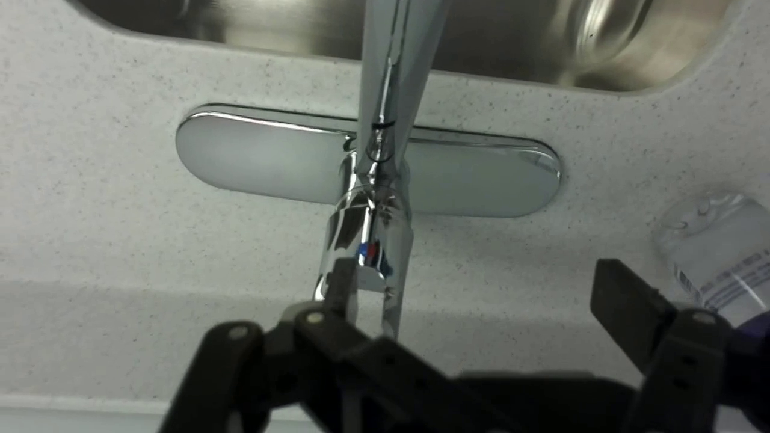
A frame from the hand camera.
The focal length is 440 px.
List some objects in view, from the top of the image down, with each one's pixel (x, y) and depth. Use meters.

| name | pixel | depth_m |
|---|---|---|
| stainless steel sink | [612, 45] | 0.362 |
| chrome faucet | [370, 224] | 0.219 |
| clear plastic bottle | [716, 245] | 0.304 |

